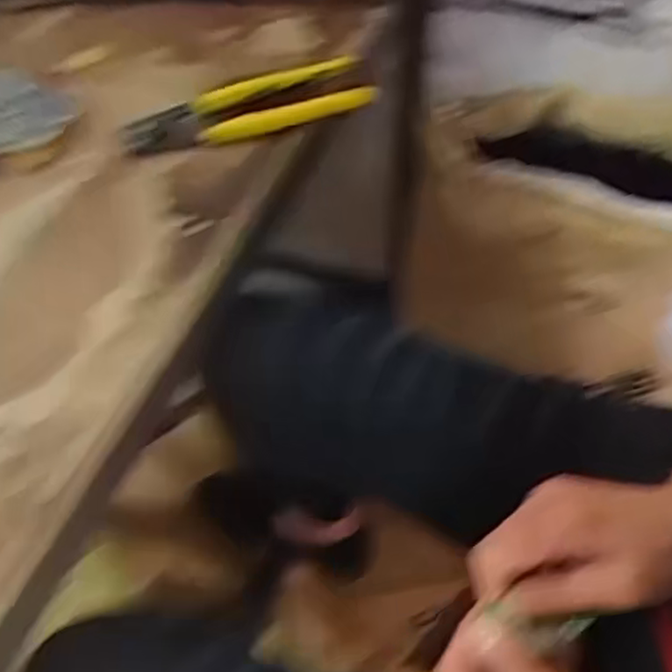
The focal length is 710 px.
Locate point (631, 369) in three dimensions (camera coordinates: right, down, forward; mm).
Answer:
(292, 33, 697)

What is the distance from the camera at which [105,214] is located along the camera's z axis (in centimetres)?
42.5

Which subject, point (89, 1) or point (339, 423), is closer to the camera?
point (339, 423)

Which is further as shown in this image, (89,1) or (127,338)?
(89,1)

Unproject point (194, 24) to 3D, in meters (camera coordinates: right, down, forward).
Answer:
(-0.103, -0.226, 0.512)

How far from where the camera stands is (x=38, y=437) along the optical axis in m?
0.339

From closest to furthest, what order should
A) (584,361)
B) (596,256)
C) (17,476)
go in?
(17,476), (596,256), (584,361)

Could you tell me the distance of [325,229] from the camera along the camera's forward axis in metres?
0.965

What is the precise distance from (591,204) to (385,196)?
0.379 metres

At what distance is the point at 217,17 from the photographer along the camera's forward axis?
0.509 meters

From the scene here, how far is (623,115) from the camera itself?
72.9cm

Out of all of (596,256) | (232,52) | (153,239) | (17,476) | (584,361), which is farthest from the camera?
(584,361)

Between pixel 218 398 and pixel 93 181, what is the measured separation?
155 mm

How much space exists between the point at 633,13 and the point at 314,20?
232 mm

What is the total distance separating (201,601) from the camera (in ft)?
2.870

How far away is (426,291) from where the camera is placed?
76.2cm

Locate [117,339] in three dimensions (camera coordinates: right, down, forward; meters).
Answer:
(-0.115, 0.002, 0.374)

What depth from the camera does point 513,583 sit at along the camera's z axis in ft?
1.154

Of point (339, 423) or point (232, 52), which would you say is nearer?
point (339, 423)

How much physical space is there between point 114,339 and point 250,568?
0.610m

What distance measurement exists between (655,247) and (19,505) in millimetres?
508

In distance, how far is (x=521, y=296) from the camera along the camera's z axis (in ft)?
2.163

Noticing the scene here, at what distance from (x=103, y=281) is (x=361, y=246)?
25.29 inches
